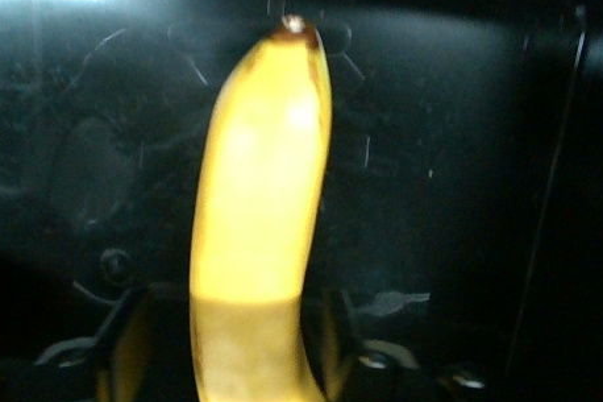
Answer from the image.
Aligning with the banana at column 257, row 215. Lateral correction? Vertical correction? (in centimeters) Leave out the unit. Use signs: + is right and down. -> (0.8, -4.4)
